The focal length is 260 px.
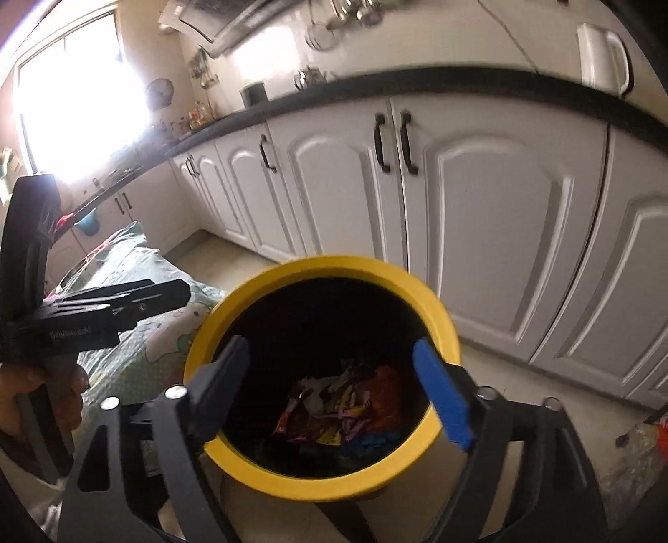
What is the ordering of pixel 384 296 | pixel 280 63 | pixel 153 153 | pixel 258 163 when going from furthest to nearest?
pixel 153 153, pixel 280 63, pixel 258 163, pixel 384 296

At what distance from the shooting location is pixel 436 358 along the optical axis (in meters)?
0.10

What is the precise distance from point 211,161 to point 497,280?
1.15 meters

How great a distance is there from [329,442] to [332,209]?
555mm

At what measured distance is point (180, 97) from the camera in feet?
5.02

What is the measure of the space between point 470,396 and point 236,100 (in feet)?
6.41

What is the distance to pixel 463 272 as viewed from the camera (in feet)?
1.68

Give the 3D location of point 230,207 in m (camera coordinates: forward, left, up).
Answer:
(1.128, 0.485, 0.320)

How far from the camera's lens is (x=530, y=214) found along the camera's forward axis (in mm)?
330

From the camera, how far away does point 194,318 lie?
0.26 meters

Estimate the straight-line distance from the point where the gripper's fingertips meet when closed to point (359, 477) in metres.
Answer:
0.10

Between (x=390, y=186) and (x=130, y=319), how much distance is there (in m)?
0.50

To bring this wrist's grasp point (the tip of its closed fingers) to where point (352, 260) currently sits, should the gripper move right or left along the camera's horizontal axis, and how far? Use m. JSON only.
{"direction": "right", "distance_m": 0.024}

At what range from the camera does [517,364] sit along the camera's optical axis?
548 millimetres

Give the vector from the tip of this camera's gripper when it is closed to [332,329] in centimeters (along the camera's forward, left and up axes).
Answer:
(24.0, 0.0, -4.4)

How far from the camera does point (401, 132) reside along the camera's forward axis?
391 mm

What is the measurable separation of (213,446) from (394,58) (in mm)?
1173

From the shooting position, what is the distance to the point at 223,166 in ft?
3.05

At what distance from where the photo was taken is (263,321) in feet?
1.06

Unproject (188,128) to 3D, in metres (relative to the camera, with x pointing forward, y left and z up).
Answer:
(1.669, 1.226, 1.248)

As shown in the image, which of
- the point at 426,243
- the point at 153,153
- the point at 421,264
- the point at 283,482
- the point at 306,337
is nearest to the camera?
the point at 283,482

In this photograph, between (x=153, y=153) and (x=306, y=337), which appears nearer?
(x=306, y=337)

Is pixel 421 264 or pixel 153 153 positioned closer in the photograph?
pixel 421 264

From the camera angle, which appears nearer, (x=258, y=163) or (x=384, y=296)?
(x=384, y=296)

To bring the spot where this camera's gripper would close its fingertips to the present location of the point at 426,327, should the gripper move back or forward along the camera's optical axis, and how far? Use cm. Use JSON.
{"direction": "forward", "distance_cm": 11.1}

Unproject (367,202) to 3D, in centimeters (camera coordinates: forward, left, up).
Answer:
(58.0, -8.3, 16.9)

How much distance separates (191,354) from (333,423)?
0.724 feet
